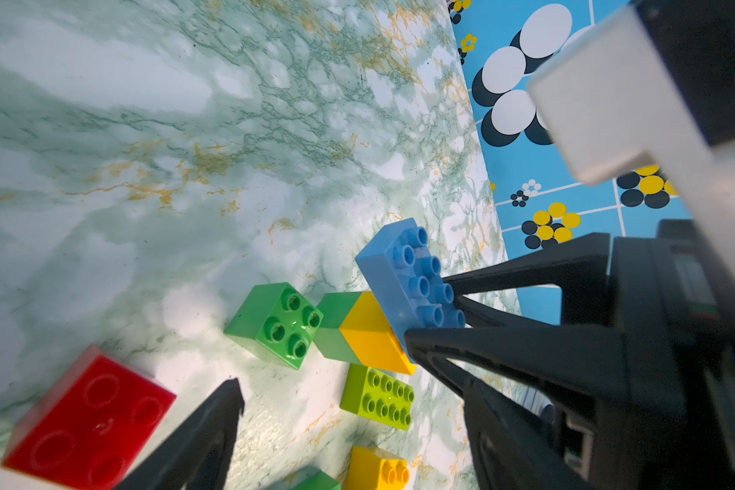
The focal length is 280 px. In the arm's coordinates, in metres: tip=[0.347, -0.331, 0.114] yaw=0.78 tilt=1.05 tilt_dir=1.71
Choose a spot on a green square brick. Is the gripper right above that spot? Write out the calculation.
Green square brick: pixel (330, 310)
Going straight down, the gripper lands at: (225, 368)
Offset right in the image ≈ 0.059 m
Offset up in the image ≈ 0.031 m
Image right, in the arm's axes = (cos(yaw), sin(yaw)) = (cos(0.78), sin(0.78)) = (0.711, 0.703)
Image up, in the arm's axes = (-sin(yaw), cos(yaw)) = (-0.703, 0.711)
Move = offset right × image right + offset up × image up = 0.059 × (0.711, 0.703) + 0.031 × (-0.703, 0.711) = (0.020, 0.064) m
New position = tip + move = (0.347, -0.331) + (0.020, 0.064) = (0.367, -0.267) m
Distance to move = √(0.020² + 0.064²) = 0.067 m
Lined up (within 0.02 m)? 0.067 ≥ 0.02, so no
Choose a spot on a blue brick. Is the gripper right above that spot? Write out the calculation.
Blue brick: pixel (396, 263)
Going straight down, the gripper lands at: (225, 368)
Offset right in the image ≈ 0.022 m
Offset up in the image ≈ 0.045 m
Image right, in the arm's axes = (cos(yaw), sin(yaw)) = (cos(0.78), sin(0.78)) = (0.711, 0.703)
Image up, in the arm's axes = (-sin(yaw), cos(yaw)) = (-0.703, 0.711)
Move = offset right × image right + offset up × image up = 0.022 × (0.711, 0.703) + 0.045 × (-0.703, 0.711) = (-0.016, 0.047) m
New position = tip + move = (0.347, -0.331) + (-0.016, 0.047) = (0.331, -0.284) m
Distance to move = √((-0.016)² + 0.047²) = 0.050 m
Lined up (within 0.02 m)? 0.050 ≥ 0.02, so no
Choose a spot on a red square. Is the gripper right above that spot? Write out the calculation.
Red square: pixel (76, 443)
Going straight down, the gripper lands at: (225, 368)
Offset right in the image ≈ -0.061 m
Offset up in the image ≈ -0.012 m
Image right, in the arm's axes = (cos(yaw), sin(yaw)) = (cos(0.78), sin(0.78)) = (0.711, 0.703)
Image up, in the arm's axes = (-sin(yaw), cos(yaw)) = (-0.703, 0.711)
Move = offset right × image right + offset up × image up = -0.061 × (0.711, 0.703) + (-0.012) × (-0.703, 0.711) = (-0.035, -0.051) m
New position = tip + move = (0.347, -0.331) + (-0.035, -0.051) = (0.312, -0.382) m
Distance to move = √((-0.035)² + (-0.051)²) = 0.062 m
Lined up (within 0.02 m)? 0.062 ≥ 0.02, so no
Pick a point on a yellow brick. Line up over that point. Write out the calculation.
Yellow brick: pixel (366, 329)
Going straight down, the gripper lands at: (225, 368)
Offset right in the image ≈ 0.049 m
Offset up in the image ≈ 0.020 m
Image right, in the arm's axes = (cos(yaw), sin(yaw)) = (cos(0.78), sin(0.78)) = (0.711, 0.703)
Image up, in the arm's axes = (-sin(yaw), cos(yaw)) = (-0.703, 0.711)
Move = offset right × image right + offset up × image up = 0.049 × (0.711, 0.703) + 0.020 × (-0.703, 0.711) = (0.021, 0.049) m
New position = tip + move = (0.347, -0.331) + (0.021, 0.049) = (0.368, -0.282) m
Distance to move = √(0.021² + 0.049²) = 0.053 m
Lined up before the move (within 0.02 m)? 0.053 ≥ 0.02, so no
